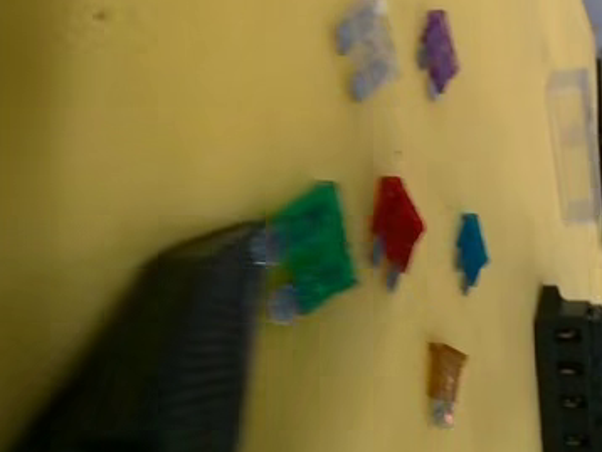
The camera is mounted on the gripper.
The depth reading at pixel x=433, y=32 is 17.6 centimetres.
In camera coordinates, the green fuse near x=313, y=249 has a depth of 11.1 centimetres.
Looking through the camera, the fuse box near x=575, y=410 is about 28.2 centimetres away.
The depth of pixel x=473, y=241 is 20.1 centimetres.
